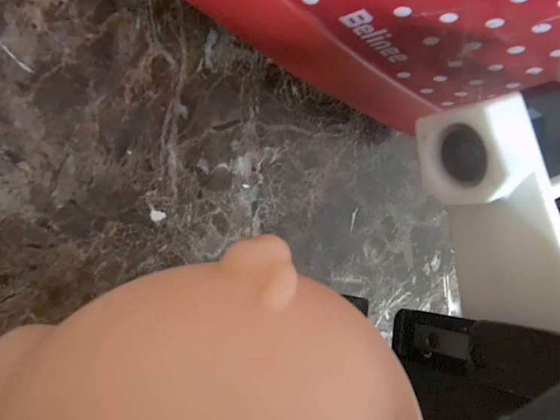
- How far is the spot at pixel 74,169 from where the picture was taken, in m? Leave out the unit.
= 0.165
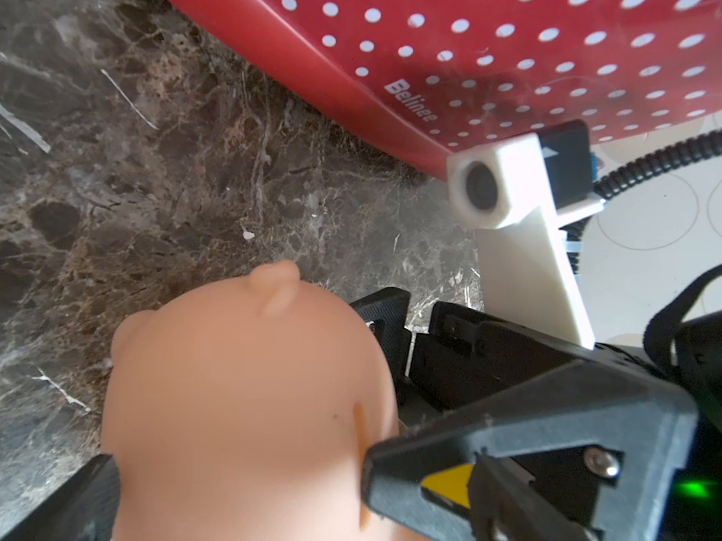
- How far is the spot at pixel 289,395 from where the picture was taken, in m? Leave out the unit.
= 0.097
